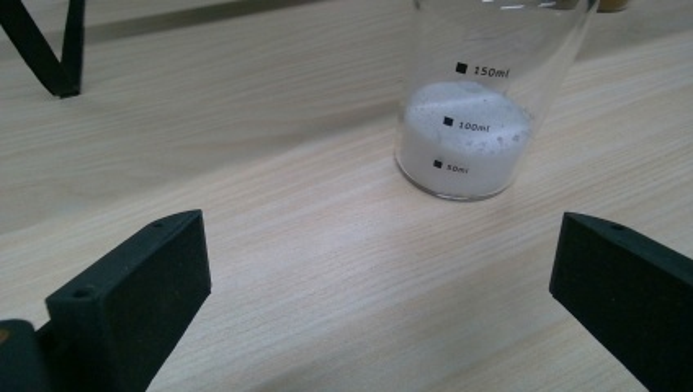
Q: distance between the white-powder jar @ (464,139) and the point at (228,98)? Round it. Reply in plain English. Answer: Measured point to point, the white-powder jar @ (464,139) and the point at (228,98) are 18 centimeters apart.
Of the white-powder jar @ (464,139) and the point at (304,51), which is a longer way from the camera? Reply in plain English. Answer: Depth comparison of the white-powder jar @ (464,139) and the point at (304,51): the farther is the point at (304,51).
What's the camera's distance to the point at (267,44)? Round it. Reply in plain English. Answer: The photo places the point at (267,44) at a depth of 32 centimeters.
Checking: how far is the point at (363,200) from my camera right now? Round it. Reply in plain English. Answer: From where the picture was taken, the point at (363,200) is about 20 centimeters away.
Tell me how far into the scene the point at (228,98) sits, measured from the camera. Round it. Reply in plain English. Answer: The depth at the point at (228,98) is 26 centimeters.
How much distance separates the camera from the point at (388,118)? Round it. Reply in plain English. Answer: Seen from the camera, the point at (388,118) lies at a depth of 25 centimeters.
